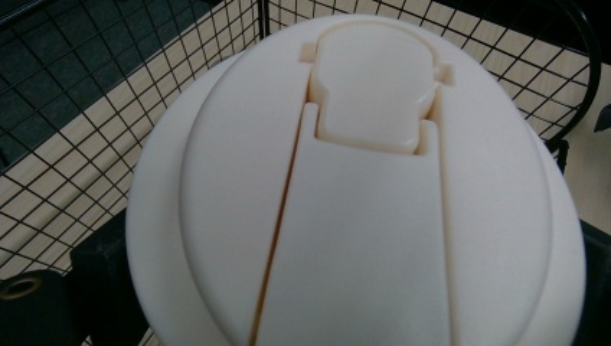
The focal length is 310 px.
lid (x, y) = (360, 195)
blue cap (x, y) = No blue cap visible
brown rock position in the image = Brown rock not found
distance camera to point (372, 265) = 2.0 inches
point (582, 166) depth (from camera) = 11.3 inches
